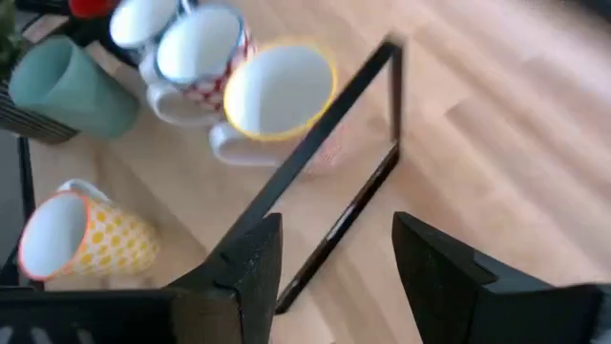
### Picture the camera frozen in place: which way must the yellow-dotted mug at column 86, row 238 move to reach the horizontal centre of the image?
right

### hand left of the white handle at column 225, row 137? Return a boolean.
false

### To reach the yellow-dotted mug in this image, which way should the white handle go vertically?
down

